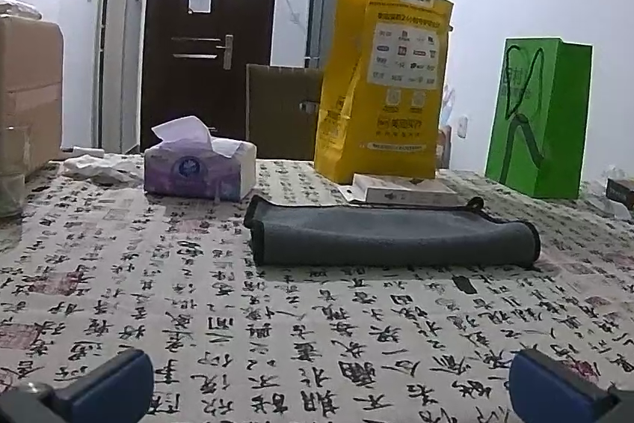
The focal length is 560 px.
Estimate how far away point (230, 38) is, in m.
4.80
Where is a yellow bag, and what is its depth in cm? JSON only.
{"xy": [383, 77], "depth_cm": 82.7}
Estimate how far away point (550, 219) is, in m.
0.76
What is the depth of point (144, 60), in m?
4.77
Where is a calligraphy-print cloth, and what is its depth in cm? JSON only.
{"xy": [300, 385], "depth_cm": 32.3}
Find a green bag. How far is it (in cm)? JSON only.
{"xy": [537, 145], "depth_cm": 89.9}
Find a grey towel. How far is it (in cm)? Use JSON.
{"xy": [288, 236], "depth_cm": 50.3}
